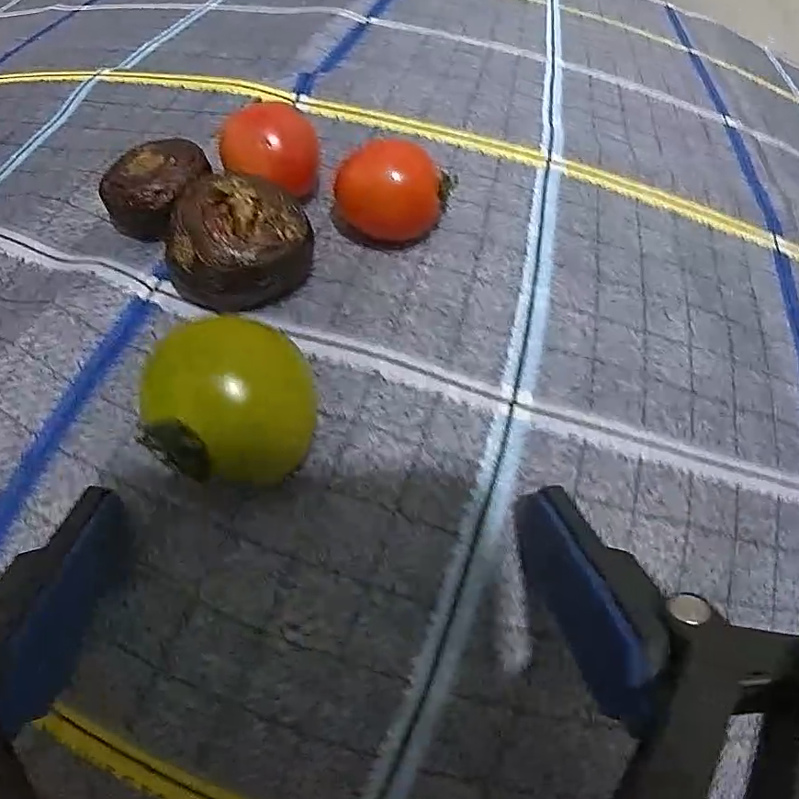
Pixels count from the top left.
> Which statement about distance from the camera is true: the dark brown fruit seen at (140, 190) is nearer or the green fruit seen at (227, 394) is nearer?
the green fruit is nearer
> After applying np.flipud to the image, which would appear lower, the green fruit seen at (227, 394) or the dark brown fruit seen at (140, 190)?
the dark brown fruit
